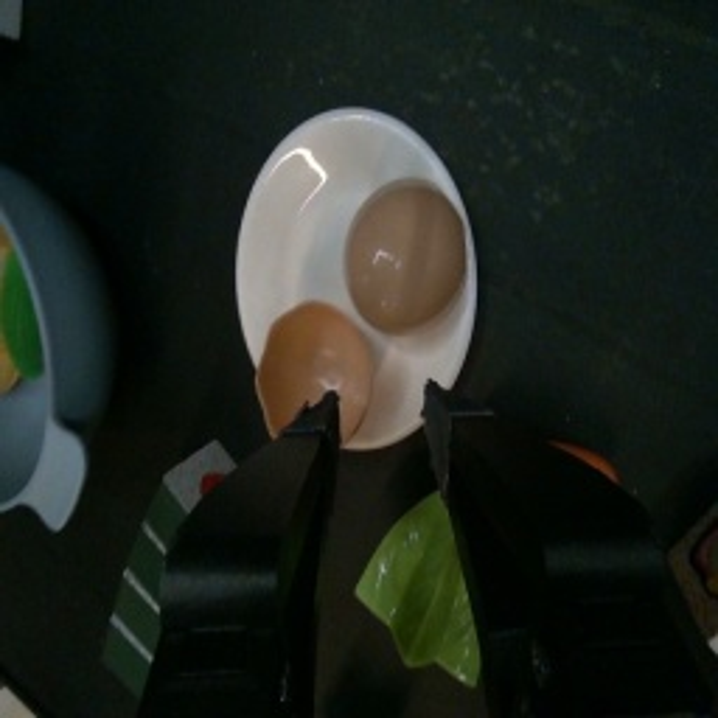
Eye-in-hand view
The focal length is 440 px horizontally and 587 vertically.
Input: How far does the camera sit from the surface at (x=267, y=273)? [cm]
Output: 20.0 cm
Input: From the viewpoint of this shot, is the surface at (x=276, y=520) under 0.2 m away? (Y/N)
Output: Y
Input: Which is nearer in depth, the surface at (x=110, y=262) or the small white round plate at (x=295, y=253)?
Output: the small white round plate at (x=295, y=253)
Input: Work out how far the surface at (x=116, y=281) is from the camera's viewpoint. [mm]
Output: 249 mm
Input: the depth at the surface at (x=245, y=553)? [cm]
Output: 7.3 cm
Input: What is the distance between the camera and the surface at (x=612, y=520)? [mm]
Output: 74 mm
